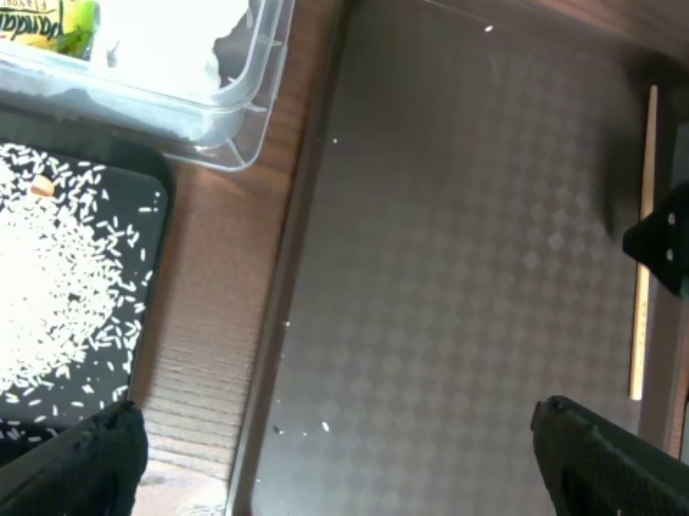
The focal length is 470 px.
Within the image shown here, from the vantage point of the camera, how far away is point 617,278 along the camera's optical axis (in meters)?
0.351

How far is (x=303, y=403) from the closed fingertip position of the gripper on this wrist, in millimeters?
211

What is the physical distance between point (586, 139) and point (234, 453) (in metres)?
0.333

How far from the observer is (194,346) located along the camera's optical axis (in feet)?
0.936

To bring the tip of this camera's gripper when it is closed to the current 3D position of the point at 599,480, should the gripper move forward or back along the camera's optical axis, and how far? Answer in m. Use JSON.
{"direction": "back", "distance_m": 0.023}

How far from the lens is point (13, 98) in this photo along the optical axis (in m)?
0.261

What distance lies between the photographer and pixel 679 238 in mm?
253

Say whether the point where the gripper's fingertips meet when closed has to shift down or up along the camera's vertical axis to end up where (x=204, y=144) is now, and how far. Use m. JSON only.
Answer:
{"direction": "up", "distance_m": 0.104}

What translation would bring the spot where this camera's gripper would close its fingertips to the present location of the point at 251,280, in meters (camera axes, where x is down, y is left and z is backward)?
(-0.020, 0.056, -0.199)

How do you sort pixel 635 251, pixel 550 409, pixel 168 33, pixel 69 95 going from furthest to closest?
pixel 635 251, pixel 168 33, pixel 69 95, pixel 550 409

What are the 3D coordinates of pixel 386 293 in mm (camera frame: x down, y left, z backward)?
(24, -28, -312)

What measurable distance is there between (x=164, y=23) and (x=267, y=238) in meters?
0.140

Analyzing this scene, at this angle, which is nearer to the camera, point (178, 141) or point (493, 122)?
point (178, 141)

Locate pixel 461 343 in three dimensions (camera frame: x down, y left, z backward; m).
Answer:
(0.059, -0.080, -0.322)

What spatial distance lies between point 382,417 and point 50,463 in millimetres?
257

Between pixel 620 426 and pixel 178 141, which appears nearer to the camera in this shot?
pixel 178 141

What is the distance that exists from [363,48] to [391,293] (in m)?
0.168

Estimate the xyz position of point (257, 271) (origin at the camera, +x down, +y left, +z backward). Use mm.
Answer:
(9, 55, -296)

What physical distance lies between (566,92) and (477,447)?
26.8 cm

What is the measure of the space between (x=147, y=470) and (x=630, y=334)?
349 mm

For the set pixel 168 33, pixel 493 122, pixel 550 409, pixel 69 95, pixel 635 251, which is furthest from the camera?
pixel 493 122

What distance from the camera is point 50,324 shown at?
0.868ft

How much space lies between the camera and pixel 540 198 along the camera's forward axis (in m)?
0.341

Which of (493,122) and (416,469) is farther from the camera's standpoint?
(493,122)

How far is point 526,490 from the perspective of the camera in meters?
0.326

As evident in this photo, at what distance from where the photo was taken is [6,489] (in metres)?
0.062

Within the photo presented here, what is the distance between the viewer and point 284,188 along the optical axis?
0.302m
